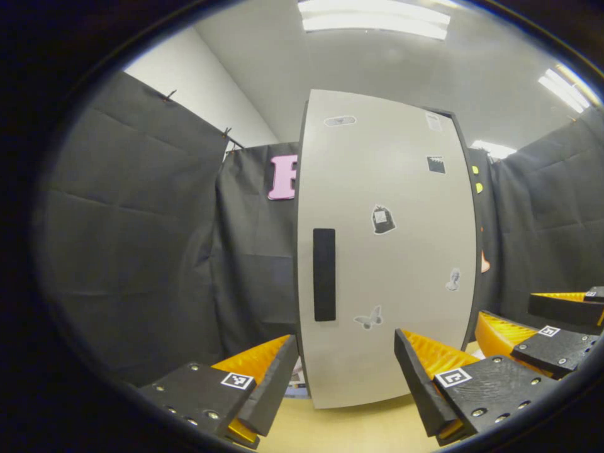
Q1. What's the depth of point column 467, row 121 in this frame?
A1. 1626mm

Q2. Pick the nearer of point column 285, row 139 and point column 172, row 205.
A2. point column 172, row 205

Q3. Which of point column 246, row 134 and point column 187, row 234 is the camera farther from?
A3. point column 246, row 134

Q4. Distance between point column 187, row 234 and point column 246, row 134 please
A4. 1639mm

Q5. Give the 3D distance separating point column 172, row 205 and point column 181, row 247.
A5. 237mm

